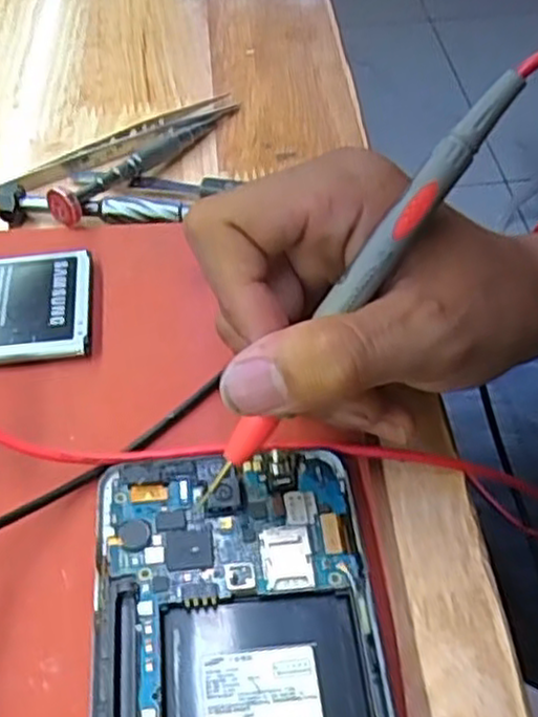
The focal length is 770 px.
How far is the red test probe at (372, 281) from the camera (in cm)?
21.1
